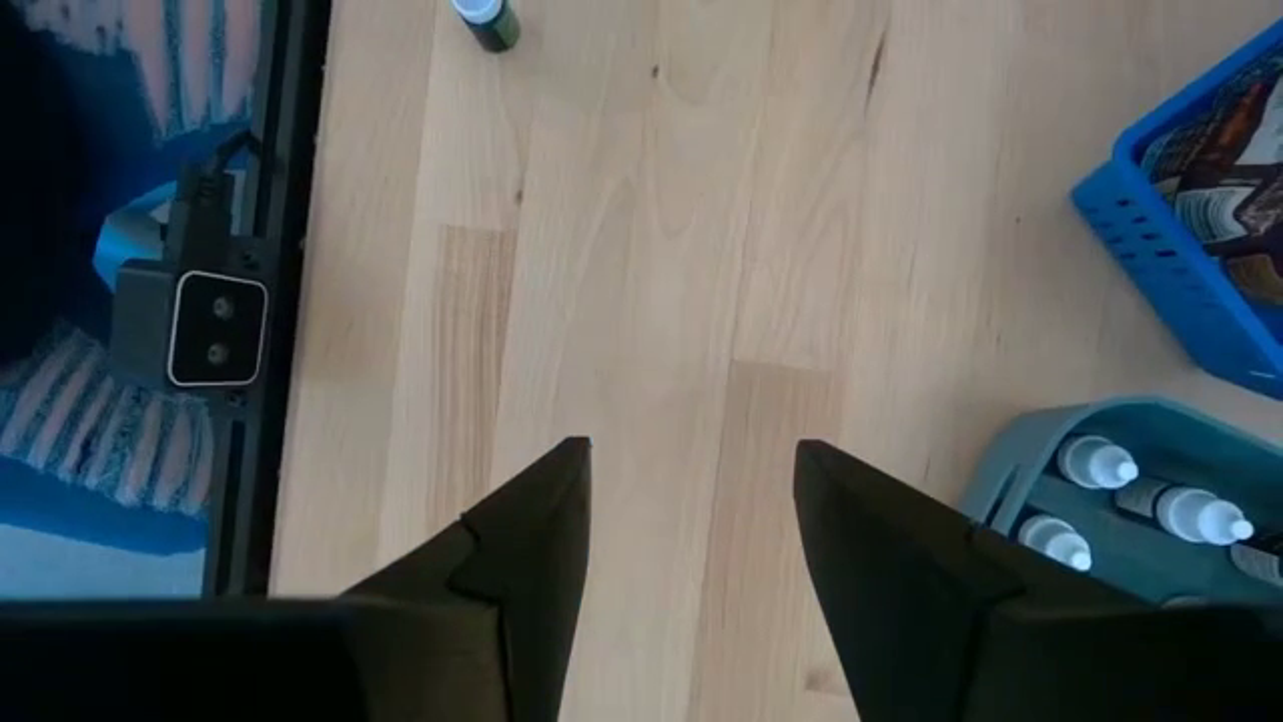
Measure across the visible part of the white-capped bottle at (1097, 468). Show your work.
Actual span ≈ 1.7 cm
Edges: (1097, 436), (1097, 488)
Span in pixels = 488 - 436 = 52 px
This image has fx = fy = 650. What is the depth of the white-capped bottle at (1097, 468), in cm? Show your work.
Distance from the camera = focal length × actual span / span in pixels = 650 × 1.7 / 52 = 21.2 cm
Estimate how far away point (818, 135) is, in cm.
26.3
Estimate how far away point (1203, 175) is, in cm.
21.0
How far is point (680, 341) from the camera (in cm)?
26.9
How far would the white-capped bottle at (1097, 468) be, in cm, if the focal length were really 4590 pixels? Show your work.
Distance from the camera = focal length × actual span / span in pixels = 4590 × 1.7 / 52 = 150.1 cm
